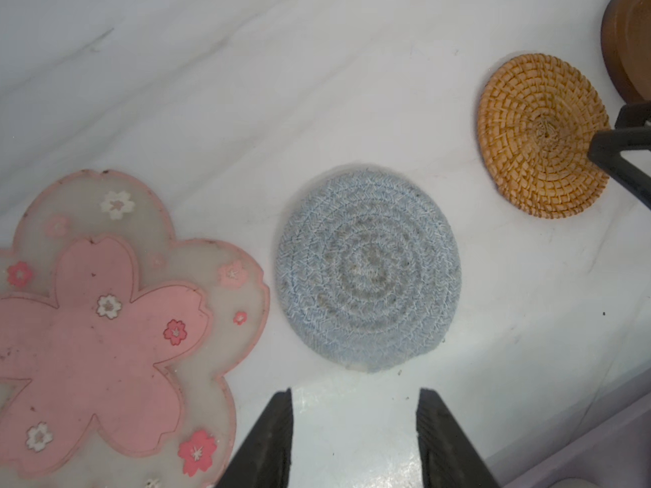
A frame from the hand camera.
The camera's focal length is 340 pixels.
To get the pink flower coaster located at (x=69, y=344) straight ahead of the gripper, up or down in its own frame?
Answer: down
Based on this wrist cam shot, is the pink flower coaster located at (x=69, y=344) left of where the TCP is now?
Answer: yes
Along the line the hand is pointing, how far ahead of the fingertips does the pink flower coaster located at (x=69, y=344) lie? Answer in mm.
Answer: 52
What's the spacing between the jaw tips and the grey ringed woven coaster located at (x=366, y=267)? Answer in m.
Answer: 0.10
